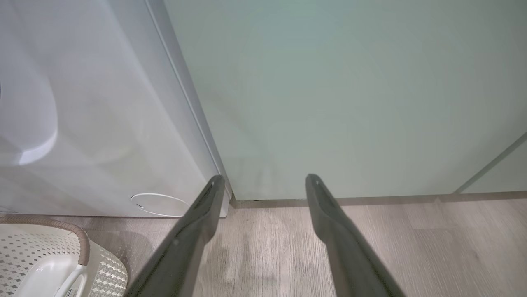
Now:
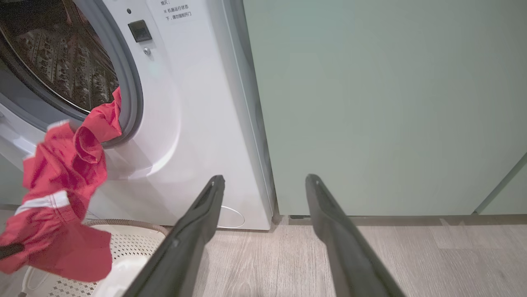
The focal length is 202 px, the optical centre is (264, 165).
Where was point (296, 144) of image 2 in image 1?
[245, 110]
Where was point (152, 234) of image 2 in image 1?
[68, 234]
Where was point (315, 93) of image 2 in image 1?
[265, 16]
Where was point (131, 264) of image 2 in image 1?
[58, 264]
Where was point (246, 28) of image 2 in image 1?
out of view
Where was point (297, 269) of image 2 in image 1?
[258, 260]
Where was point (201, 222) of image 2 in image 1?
on the gripper
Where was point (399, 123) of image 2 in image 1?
[394, 78]
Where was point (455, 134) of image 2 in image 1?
[462, 97]
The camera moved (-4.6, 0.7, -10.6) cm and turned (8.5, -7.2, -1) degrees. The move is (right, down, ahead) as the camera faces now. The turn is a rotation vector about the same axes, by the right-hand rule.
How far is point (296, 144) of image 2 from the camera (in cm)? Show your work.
In image 1: (245, 110)
Lens distortion: small
Corrected for the turn = (245, 110) rotated by (-8.5, 7.2, 1) degrees = (271, 141)
Disparity in x = 271 - 296 = -25 px
Pixels from centre = 271 - 264 = 7 px
Depth = (focal length * move right - pixels from centre * move ahead) / disparity = (202 * (-4.6) - 7 * (-10.6)) / (-25) = (-929.2 - (-74.2)) / (-25) = -855 / (-25) = 34.2 cm
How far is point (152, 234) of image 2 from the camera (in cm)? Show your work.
In image 1: (68, 234)
Lens distortion: too large to triangulate
Depth by eye: about 47.2 cm
